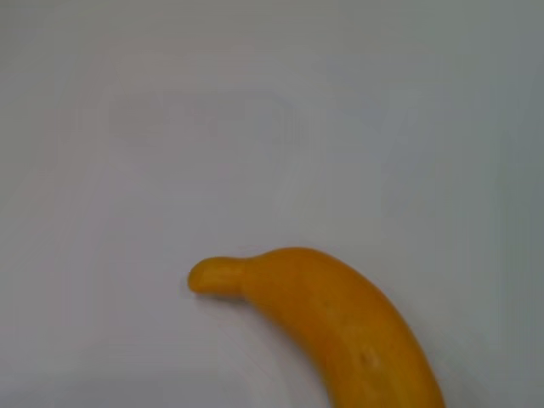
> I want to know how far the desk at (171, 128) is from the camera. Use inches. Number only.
10.8
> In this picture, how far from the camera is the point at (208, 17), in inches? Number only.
12.0
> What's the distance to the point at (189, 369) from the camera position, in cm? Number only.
22.5
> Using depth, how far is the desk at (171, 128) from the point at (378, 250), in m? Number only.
0.125
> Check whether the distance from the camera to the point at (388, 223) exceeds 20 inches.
no
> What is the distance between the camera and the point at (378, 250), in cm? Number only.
23.7
